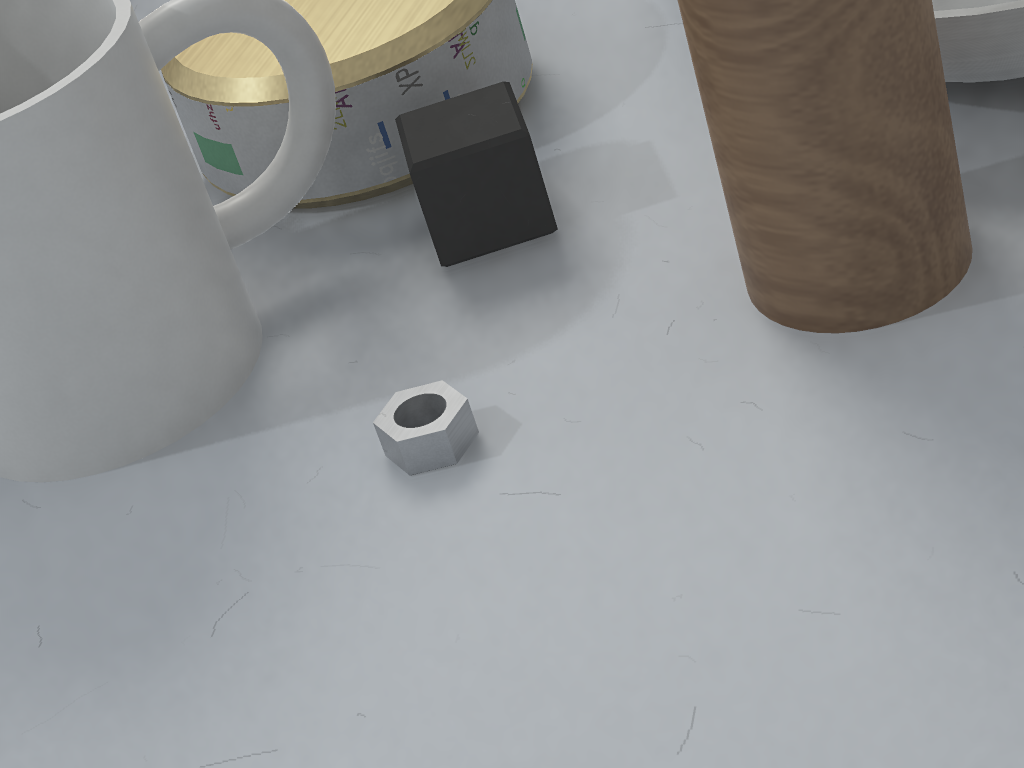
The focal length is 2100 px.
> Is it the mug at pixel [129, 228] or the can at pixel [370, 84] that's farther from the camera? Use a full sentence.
Comparing the mug at pixel [129, 228] with the can at pixel [370, 84], the object at greater depth is the can.
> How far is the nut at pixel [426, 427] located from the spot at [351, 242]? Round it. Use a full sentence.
Measured point to point, the nut at pixel [426, 427] and the spot at [351, 242] are 0.09 metres apart.
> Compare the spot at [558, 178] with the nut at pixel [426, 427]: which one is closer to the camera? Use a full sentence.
From the camera's viewpoint, the closer of the spot at [558, 178] and the nut at pixel [426, 427] is the nut at pixel [426, 427].
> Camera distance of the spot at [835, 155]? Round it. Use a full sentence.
The depth of the spot at [835, 155] is 0.37 metres.
